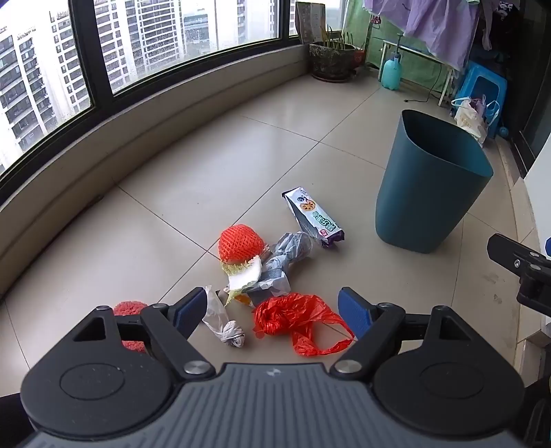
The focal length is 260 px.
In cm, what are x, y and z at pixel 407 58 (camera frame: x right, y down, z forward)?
(97.7, -131.6, 142.2)

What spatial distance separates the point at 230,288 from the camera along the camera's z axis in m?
0.499

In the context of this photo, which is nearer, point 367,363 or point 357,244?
point 367,363

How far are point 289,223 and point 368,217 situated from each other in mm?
217

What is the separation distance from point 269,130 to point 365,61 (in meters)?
1.361

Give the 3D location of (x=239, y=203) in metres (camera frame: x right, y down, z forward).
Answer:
(-0.102, -0.079, 0.681)

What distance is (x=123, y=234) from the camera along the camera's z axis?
61.0 cm

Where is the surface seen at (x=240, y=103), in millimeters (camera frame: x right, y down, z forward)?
(-175, -612, 1102)

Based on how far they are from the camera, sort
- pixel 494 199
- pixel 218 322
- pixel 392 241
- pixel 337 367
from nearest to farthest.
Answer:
pixel 337 367 < pixel 218 322 < pixel 392 241 < pixel 494 199

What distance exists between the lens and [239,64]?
3.202 ft

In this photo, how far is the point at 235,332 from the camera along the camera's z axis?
1.473ft

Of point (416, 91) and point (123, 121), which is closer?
point (123, 121)

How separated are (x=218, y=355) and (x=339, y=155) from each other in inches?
28.04

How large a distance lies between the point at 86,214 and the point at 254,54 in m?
1.078

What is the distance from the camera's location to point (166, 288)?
51.7cm

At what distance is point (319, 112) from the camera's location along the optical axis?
41.98 inches

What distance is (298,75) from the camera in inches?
55.59

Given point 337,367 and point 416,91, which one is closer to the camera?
point 337,367

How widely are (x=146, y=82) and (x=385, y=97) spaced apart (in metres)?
1.301

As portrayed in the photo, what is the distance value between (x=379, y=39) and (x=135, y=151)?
1.795 metres

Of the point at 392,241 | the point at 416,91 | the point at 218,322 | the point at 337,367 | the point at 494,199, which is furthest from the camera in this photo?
the point at 416,91

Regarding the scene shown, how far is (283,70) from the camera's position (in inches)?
49.78

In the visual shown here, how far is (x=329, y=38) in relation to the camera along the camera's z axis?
1.489 meters
